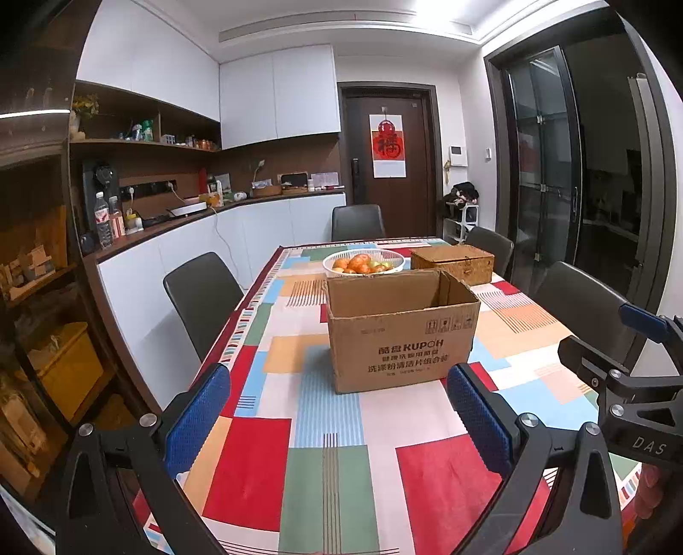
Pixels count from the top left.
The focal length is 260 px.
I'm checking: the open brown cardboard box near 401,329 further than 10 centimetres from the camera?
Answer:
Yes
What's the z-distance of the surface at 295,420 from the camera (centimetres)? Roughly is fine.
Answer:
Estimated at 37 centimetres.
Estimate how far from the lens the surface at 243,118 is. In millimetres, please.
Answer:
Roughly 1729 millimetres from the viewpoint.
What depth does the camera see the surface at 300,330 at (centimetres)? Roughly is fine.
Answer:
60 centimetres from the camera.
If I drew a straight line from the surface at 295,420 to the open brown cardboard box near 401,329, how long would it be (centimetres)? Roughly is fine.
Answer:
The distance is about 21 centimetres.
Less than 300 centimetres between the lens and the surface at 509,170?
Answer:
Yes
